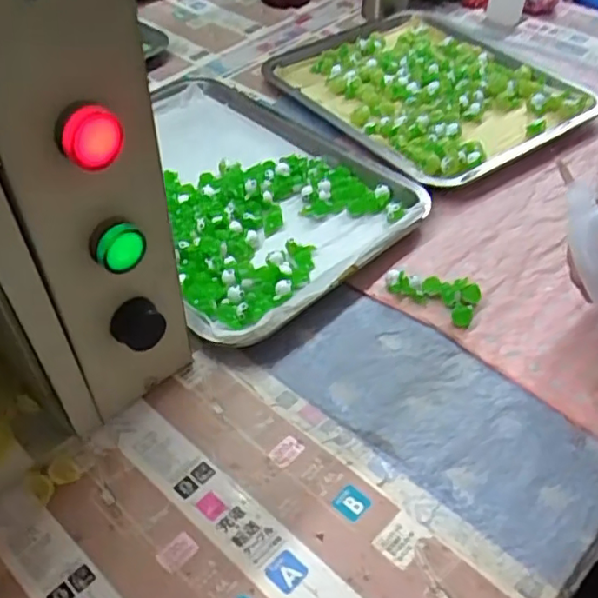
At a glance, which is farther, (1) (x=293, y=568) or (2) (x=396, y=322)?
(2) (x=396, y=322)

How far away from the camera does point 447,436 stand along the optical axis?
16.68 inches

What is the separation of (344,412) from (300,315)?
0.287 ft

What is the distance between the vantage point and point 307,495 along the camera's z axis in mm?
394

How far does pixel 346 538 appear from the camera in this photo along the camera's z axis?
374mm

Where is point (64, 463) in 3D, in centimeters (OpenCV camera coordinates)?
(-15.8, 11.1, 40.5)

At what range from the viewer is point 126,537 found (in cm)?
37.4

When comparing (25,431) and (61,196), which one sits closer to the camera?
(61,196)

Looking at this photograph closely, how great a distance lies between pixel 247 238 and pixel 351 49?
13.86 inches

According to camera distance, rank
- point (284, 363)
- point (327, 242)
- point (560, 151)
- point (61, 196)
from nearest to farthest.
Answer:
point (61, 196) < point (284, 363) < point (327, 242) < point (560, 151)

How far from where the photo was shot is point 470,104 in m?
0.691

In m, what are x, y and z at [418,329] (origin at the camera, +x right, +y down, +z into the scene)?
(0.094, 0.025, 0.492)

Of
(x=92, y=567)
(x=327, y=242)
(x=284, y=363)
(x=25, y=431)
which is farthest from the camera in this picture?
(x=327, y=242)

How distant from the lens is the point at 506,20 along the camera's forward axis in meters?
0.845

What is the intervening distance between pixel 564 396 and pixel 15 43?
40.8cm

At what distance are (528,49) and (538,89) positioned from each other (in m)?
0.131

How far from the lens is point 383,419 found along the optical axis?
433mm

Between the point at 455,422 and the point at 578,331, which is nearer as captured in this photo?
the point at 455,422

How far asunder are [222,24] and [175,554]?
0.700 meters

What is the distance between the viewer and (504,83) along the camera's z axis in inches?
28.08

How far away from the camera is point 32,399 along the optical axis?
1.356 ft

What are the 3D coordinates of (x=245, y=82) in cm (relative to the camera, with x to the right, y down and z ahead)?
(-6.3, -25.2, 73.4)

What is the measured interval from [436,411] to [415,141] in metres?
0.311
